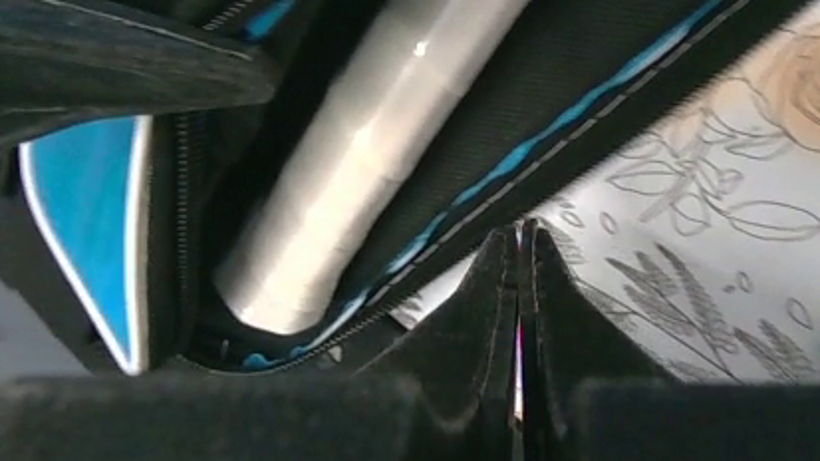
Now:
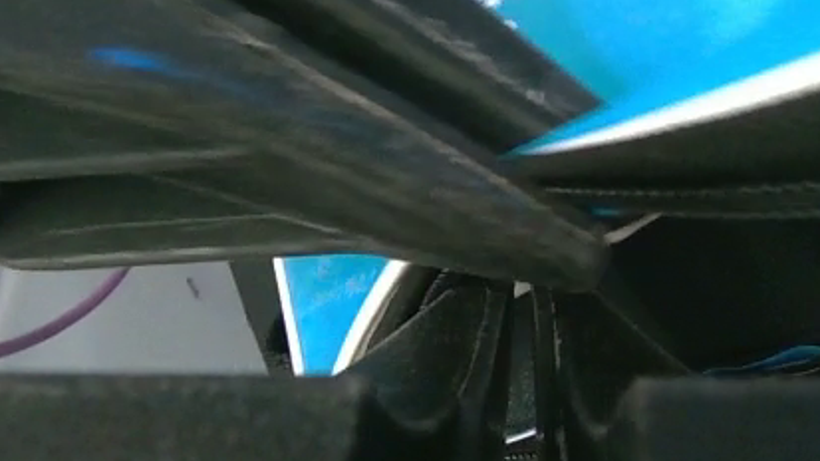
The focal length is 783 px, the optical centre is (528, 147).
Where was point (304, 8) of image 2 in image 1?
moved
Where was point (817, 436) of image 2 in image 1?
on the gripper
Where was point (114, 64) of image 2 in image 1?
out of view
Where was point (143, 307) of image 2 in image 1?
out of view
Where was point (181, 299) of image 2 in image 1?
out of view
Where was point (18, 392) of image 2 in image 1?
on the gripper
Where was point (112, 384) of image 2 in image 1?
on the gripper
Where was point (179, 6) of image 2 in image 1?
out of view
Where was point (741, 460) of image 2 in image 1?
on the gripper
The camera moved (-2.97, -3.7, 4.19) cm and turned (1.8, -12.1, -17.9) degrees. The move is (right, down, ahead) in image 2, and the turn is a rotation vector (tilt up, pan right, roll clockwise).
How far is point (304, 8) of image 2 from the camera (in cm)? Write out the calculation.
Same point in image 1: it moved, so can't triangulate
Estimated depth: about 6.8 cm
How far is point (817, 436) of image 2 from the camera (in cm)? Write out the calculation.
Same point in image 1: it moves with the camera, so can't triangulate
Estimated depth: about 3.3 cm
